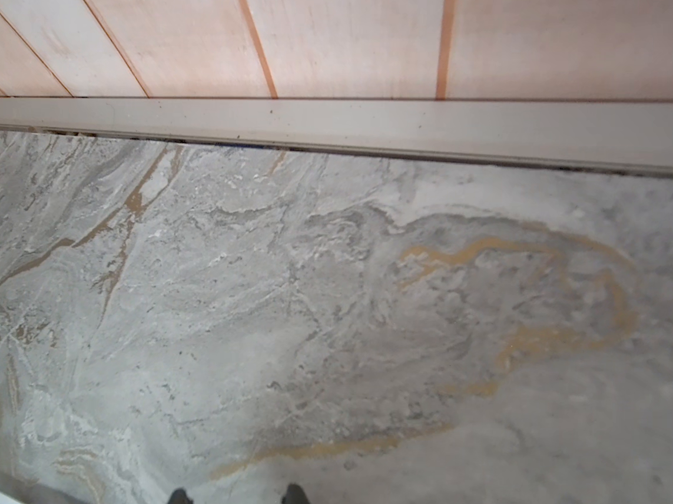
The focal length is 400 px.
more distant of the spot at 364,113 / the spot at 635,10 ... the spot at 364,113
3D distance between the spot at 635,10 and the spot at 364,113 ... 7.4 centimeters
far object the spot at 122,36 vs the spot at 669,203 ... the spot at 122,36
